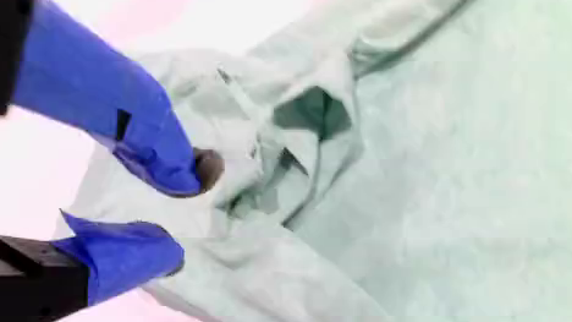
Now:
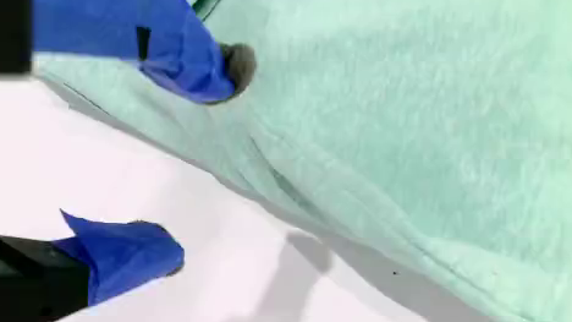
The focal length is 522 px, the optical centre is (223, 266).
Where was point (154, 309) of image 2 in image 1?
out of view
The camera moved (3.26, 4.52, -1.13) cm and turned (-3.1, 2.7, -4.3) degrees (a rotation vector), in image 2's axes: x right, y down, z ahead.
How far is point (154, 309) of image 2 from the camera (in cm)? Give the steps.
Match in image 1: out of view, so can't triangulate
Estimated depth ≈ 17.5 cm
